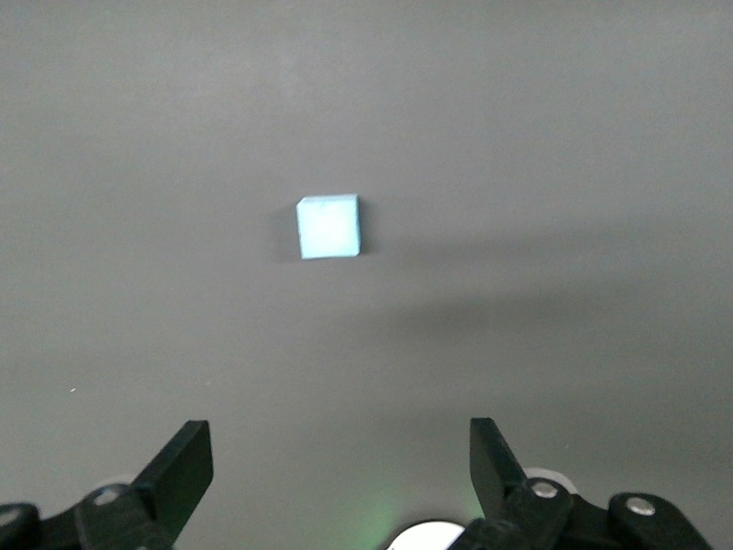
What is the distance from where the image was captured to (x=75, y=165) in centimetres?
50.7

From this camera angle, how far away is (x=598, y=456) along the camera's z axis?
625mm

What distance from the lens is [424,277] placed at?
21.56 inches

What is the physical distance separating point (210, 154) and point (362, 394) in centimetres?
35.6

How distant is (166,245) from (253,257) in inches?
4.17

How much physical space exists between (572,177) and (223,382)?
1.659ft

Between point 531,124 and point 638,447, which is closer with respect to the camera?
point 531,124

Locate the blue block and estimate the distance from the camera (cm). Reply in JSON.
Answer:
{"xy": [329, 227], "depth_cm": 46.6}

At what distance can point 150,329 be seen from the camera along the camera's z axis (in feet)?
1.867

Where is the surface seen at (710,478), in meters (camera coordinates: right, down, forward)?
(0.492, 0.287, 0.637)

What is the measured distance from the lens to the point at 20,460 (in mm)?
629

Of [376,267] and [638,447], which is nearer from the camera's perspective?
[376,267]

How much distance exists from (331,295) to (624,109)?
1.299 feet

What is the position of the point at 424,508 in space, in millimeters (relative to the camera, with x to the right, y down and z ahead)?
(80, 338, 654)

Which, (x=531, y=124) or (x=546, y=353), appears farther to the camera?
(x=546, y=353)

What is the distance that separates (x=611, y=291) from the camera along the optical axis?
0.552 metres

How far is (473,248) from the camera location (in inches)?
21.10

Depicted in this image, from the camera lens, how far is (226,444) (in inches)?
24.46
